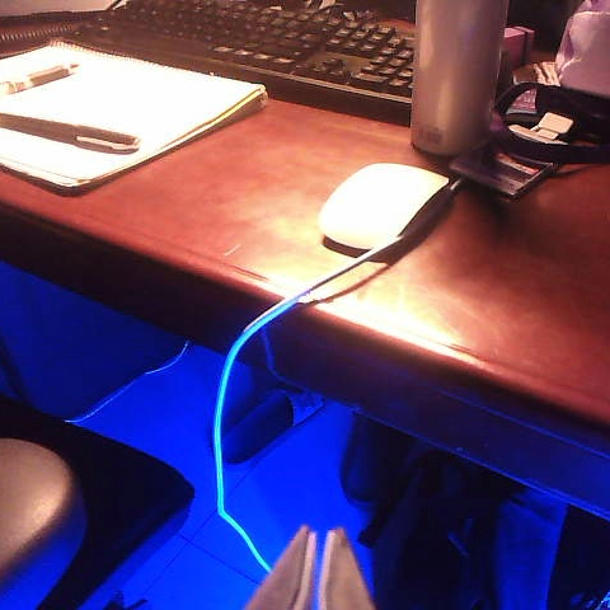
**The metal bottle at (459, 70): how far in front of the fingers, along the direction the hand points?**
About 390 mm.

**up or down in the picture so the gripper points at the metal bottle at (459, 70)**
Up.

**need to line the fingers up with the metal bottle at (459, 70), which way, left or right?**
Right.

**How long is a straight line from the fingertips to the white mouse at (383, 205)?**
About 301 mm.

